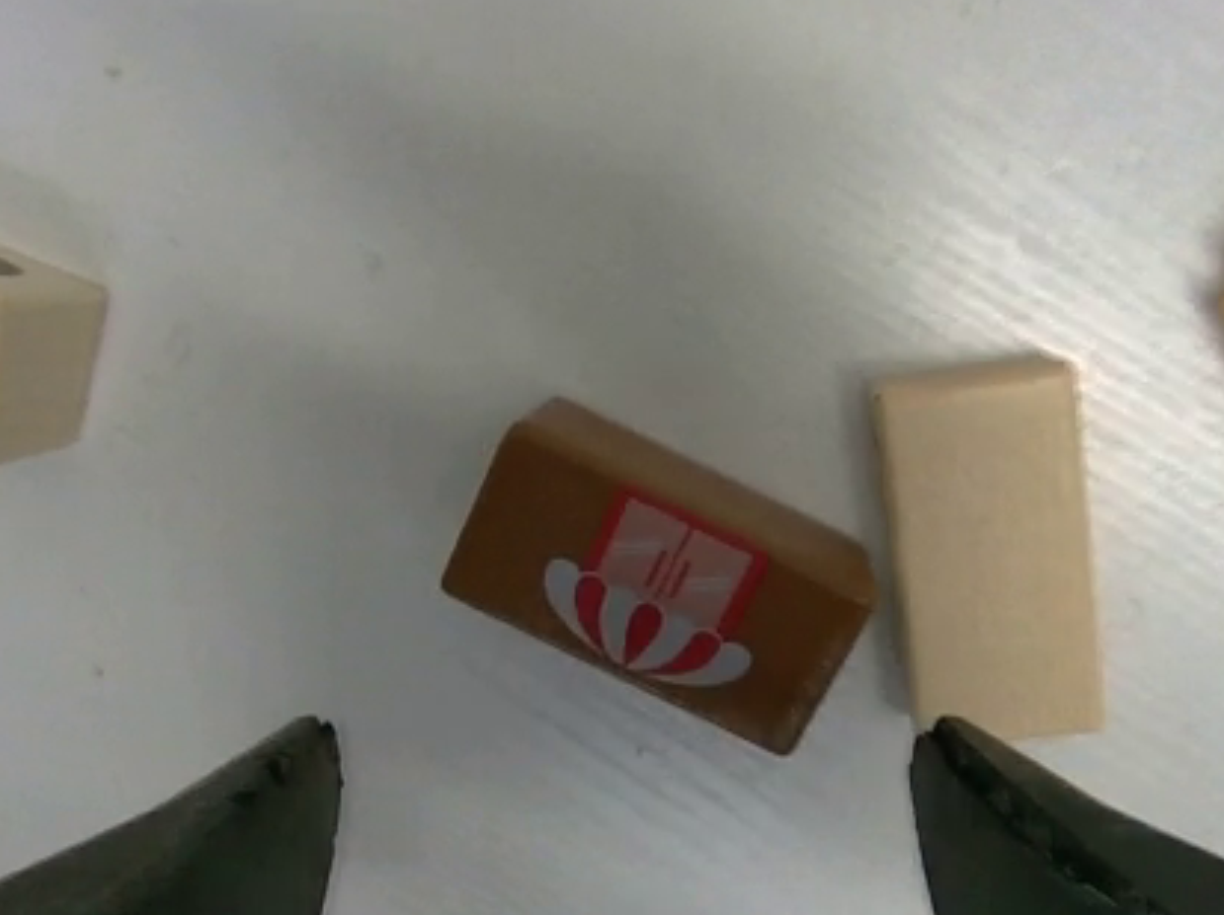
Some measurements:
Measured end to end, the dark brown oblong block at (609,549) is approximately 0.058 m.
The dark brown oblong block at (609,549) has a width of 0.036 m.
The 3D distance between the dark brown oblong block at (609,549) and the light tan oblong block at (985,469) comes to 0.058 m.
